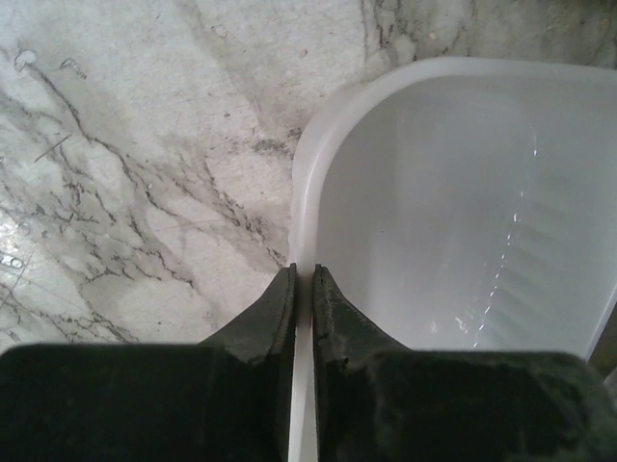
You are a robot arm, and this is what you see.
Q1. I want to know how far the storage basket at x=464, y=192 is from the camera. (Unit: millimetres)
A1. Maybe 214 mm.

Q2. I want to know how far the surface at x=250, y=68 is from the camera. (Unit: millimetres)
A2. Maybe 164 mm.

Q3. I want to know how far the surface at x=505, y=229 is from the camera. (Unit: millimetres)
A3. Maybe 230 mm.

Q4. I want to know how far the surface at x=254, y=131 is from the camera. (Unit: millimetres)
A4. Maybe 176 mm.

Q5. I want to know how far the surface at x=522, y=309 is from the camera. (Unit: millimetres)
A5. Maybe 235 mm.

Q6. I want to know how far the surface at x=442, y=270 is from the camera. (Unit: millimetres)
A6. Maybe 236 mm.

